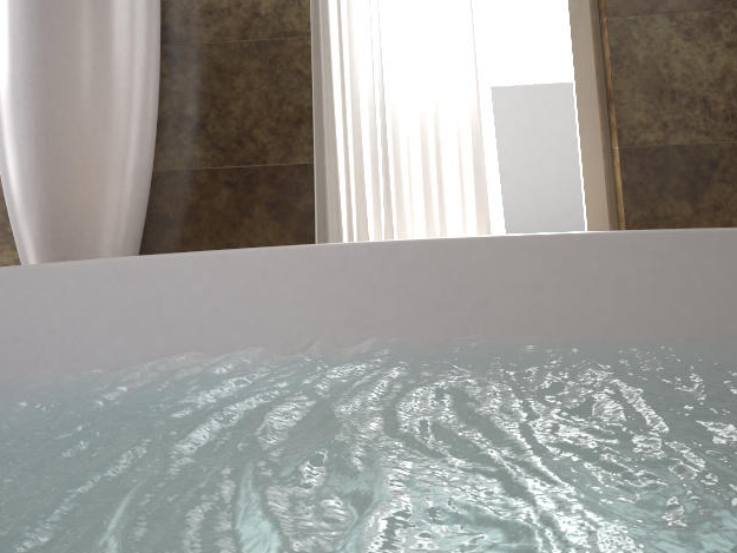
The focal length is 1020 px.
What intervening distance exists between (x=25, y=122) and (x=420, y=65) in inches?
41.3

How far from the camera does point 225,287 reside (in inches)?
55.5

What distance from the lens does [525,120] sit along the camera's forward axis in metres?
5.32

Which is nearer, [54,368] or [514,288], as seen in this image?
[54,368]

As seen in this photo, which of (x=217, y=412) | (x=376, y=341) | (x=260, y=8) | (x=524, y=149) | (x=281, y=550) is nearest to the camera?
(x=281, y=550)

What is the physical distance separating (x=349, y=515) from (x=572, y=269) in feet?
2.58

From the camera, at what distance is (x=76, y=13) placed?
2.43m

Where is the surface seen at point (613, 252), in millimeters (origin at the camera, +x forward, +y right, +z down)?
(1447, 336, -35)

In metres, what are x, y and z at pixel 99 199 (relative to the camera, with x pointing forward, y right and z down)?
(2.54, -0.67, -0.19)

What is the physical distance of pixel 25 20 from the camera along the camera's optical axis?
2.43 m

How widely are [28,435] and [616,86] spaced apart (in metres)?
2.16

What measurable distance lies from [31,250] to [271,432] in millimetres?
1802

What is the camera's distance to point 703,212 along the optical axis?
2781mm

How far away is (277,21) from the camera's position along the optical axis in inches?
111

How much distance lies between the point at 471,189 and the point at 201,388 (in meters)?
1.79

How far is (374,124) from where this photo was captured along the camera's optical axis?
9.12 feet

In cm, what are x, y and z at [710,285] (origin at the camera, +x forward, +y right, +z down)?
(138, 44, 1)

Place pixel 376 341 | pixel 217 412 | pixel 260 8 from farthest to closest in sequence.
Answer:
pixel 260 8, pixel 376 341, pixel 217 412

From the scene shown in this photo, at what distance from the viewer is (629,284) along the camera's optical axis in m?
1.42

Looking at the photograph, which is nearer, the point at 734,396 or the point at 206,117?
the point at 734,396

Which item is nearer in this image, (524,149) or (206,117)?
(206,117)

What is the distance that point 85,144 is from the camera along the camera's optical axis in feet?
8.17

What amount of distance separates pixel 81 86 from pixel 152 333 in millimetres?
1312
